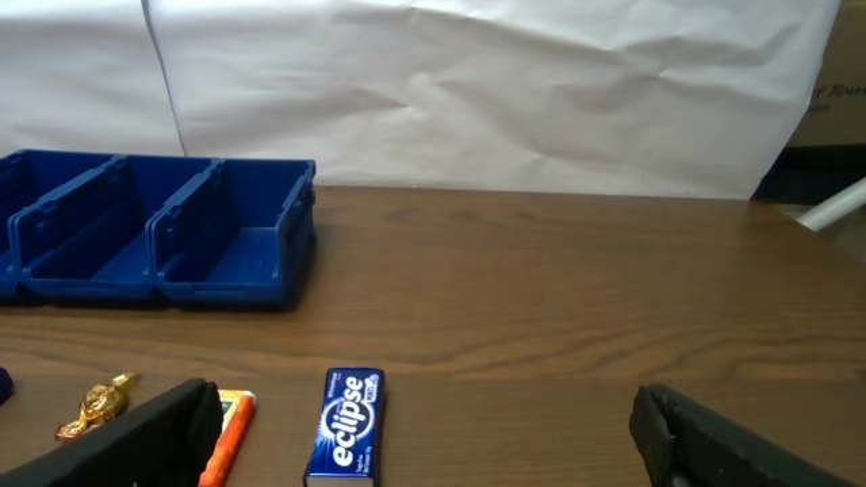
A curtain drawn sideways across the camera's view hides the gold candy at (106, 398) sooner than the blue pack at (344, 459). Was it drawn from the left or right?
left

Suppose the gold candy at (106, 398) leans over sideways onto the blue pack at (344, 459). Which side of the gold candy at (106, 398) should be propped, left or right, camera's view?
right

